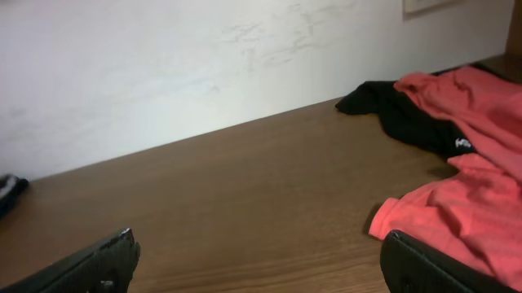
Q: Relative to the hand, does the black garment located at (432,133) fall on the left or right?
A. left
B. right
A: B
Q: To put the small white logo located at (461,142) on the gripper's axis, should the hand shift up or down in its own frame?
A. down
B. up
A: A
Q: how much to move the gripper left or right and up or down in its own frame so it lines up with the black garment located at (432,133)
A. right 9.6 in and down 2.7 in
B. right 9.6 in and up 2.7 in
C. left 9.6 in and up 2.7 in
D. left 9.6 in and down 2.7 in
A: A
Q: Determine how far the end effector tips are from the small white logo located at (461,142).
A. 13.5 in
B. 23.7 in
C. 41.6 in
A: A
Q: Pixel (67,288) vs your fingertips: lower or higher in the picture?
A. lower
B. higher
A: A
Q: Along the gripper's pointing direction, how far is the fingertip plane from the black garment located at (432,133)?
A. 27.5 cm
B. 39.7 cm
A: A
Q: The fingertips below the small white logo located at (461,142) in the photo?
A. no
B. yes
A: B
